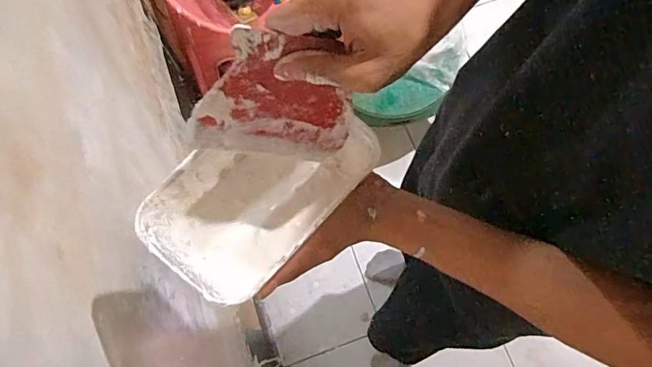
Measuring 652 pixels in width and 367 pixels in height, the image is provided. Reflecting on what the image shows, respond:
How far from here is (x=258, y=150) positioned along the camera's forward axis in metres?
0.358

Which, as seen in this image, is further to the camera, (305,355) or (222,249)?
(305,355)

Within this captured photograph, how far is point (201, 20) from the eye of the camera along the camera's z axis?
111.2 cm

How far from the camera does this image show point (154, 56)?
958mm

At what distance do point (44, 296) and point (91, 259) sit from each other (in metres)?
0.094

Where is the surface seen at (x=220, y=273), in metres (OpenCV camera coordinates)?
(-0.082, 0.070, 0.352)

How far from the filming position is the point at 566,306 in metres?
0.329

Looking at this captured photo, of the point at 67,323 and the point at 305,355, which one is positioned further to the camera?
the point at 305,355

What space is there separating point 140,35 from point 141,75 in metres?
0.106

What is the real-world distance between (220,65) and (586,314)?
109.9 centimetres

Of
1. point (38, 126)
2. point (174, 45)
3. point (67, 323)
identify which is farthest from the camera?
point (174, 45)

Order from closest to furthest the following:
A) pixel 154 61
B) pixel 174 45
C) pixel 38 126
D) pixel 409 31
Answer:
pixel 409 31 < pixel 38 126 < pixel 154 61 < pixel 174 45

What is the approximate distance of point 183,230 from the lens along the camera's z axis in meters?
0.370

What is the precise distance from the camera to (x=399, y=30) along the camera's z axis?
28.4 cm

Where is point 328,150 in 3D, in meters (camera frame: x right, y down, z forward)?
(0.002, -0.027, 0.371)

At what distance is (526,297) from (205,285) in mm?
239

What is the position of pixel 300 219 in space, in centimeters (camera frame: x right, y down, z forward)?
(-2.1, 2.9, 36.8)

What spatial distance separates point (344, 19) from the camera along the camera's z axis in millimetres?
270

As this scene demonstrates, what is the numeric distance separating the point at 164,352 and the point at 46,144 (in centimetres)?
25.9

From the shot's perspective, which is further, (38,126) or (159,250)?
(38,126)

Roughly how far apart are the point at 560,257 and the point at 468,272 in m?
0.068

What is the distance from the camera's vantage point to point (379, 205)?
0.358 metres

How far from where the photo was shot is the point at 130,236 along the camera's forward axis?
0.530 m
